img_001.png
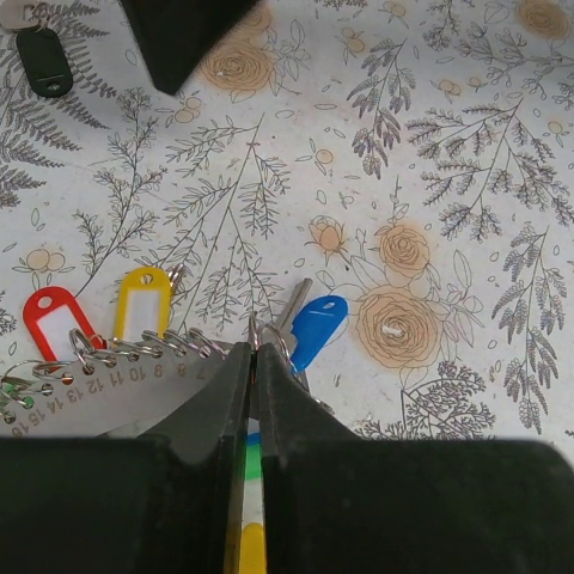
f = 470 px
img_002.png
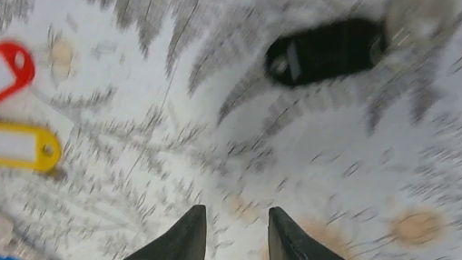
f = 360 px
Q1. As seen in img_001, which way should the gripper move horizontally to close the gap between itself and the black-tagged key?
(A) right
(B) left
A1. B

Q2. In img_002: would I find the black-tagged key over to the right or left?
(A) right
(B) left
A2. A

